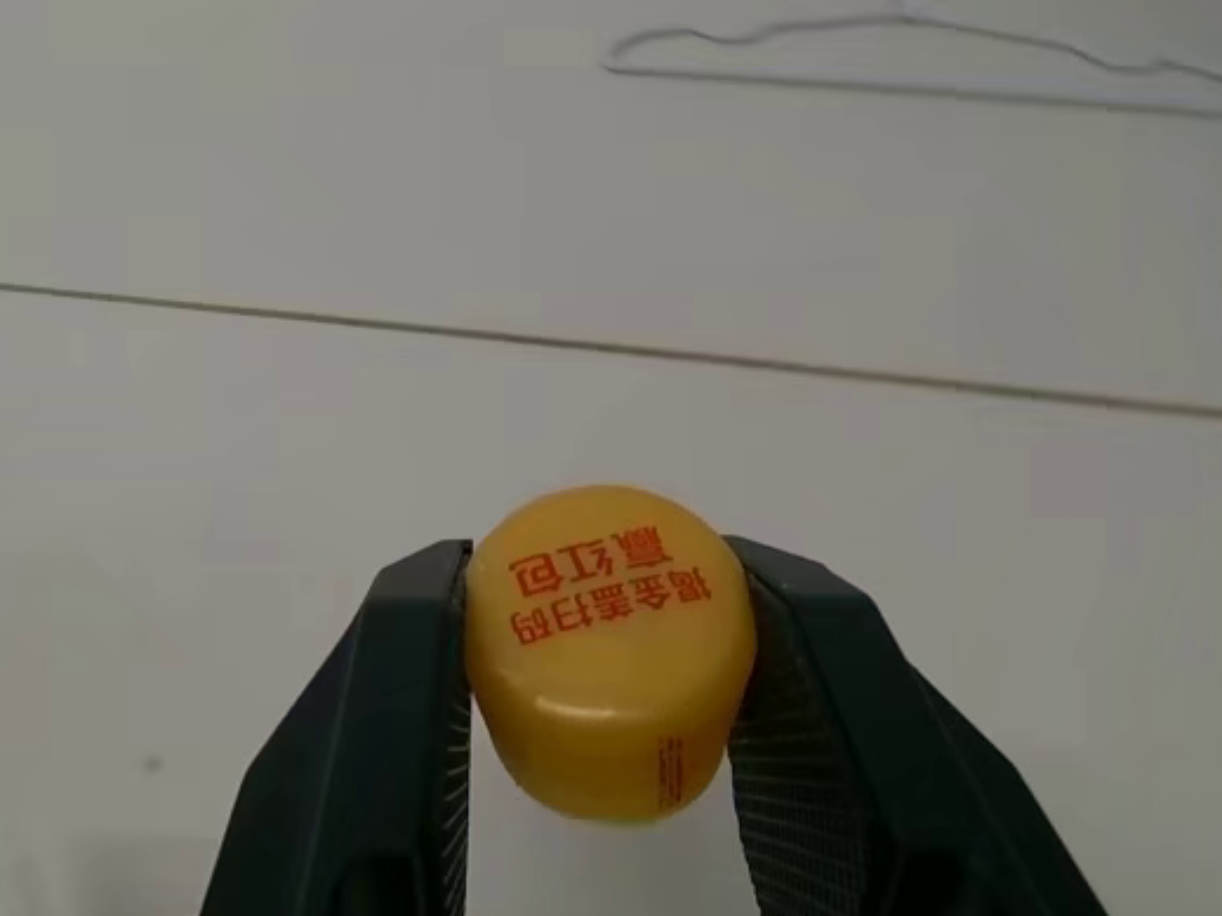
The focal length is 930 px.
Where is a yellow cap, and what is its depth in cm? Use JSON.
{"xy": [611, 620], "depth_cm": 7.9}
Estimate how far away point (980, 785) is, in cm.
6.2
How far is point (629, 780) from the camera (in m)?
0.077
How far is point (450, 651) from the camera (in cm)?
7.3
